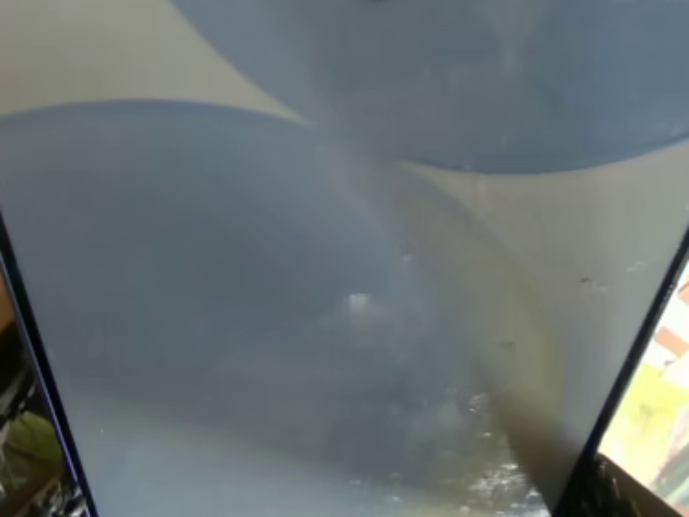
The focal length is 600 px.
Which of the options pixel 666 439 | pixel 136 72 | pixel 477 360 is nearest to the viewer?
pixel 136 72

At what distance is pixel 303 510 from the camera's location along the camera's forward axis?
0.09m

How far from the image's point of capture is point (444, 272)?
6.8cm

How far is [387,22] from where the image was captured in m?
0.05

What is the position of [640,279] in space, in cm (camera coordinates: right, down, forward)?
(3.3, 0.2, 7.0)

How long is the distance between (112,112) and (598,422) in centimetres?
7.2

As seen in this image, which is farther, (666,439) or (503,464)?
(666,439)

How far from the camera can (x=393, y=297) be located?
7.0 centimetres

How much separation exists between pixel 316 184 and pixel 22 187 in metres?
0.03

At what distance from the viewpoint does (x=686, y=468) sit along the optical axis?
1.21 metres

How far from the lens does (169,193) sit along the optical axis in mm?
61

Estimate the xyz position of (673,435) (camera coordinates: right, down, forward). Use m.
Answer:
(0.623, 0.337, 1.157)

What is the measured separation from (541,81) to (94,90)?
42 mm

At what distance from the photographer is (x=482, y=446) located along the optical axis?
8.4cm

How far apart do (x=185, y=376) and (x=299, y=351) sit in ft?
0.05

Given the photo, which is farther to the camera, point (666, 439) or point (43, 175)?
point (666, 439)

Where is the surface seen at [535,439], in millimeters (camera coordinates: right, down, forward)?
(26, 25, 84)

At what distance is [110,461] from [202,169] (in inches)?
1.82

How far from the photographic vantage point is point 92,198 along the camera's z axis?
61 millimetres

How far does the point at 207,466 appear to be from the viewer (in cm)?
8.2

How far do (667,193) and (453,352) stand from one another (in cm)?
2.9

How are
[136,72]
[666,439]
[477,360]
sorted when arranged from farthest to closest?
[666,439] > [477,360] > [136,72]

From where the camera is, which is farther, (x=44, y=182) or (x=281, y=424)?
(x=281, y=424)
